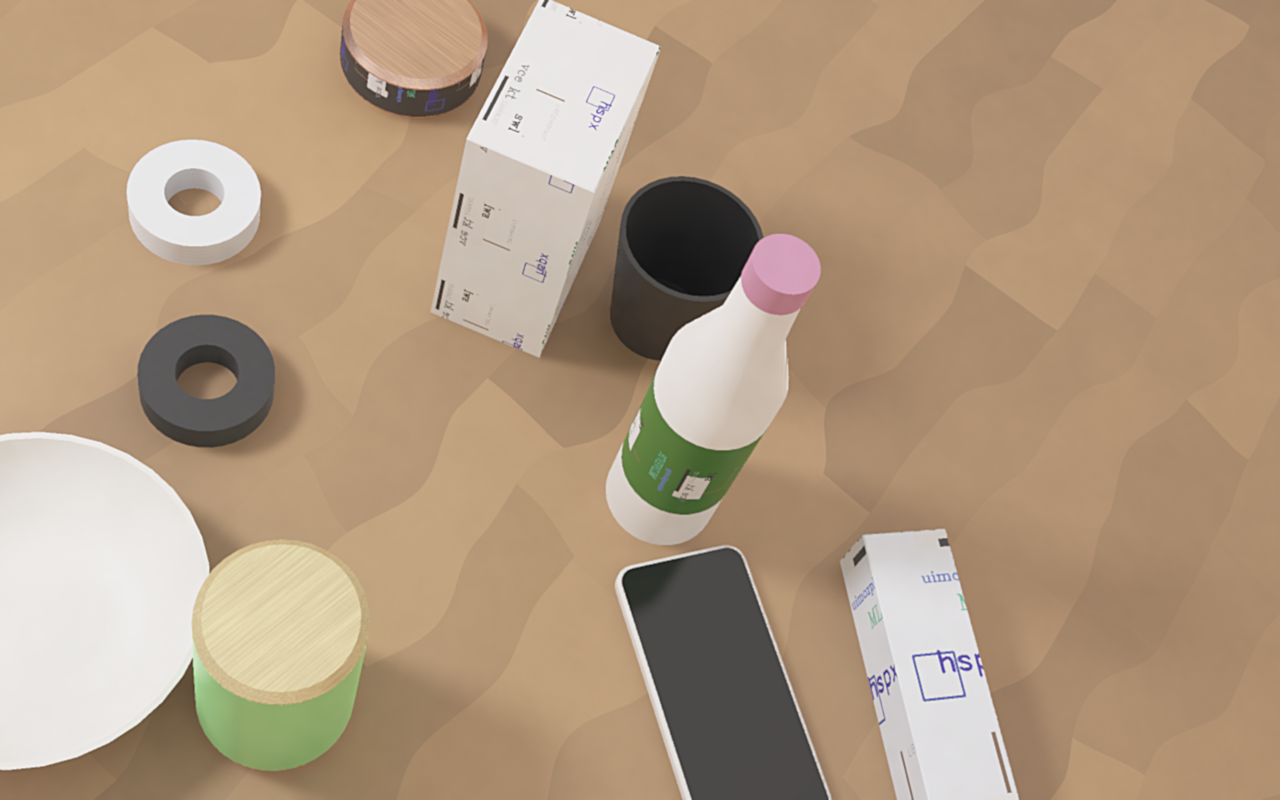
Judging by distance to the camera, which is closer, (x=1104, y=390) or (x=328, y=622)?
(x=328, y=622)

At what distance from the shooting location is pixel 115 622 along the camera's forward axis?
769 millimetres

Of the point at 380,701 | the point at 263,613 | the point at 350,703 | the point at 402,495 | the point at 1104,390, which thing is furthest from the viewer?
the point at 1104,390

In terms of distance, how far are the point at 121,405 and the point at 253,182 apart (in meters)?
0.146

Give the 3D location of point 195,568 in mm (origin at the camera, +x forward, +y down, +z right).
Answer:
(759, 80, -210)

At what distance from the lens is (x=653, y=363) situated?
91.0 cm

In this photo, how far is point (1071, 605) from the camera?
35.25 inches

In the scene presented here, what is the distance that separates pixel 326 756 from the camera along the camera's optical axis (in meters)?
0.765

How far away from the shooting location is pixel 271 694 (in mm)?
664

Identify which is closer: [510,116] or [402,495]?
[510,116]

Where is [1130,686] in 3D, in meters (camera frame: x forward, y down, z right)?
(0.879, 0.157, 0.268)

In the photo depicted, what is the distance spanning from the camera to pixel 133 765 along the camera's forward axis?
29.29 inches

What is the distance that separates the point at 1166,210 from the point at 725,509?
0.392m

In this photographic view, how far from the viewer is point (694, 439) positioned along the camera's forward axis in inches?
29.69

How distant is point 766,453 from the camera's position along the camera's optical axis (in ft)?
2.946

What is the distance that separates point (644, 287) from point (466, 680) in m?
0.221

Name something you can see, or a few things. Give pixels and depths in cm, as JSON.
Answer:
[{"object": "can", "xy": [413, 54], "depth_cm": 93.1}, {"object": "bottle", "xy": [712, 399], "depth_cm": 72.9}]

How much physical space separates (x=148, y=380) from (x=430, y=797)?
0.834 feet
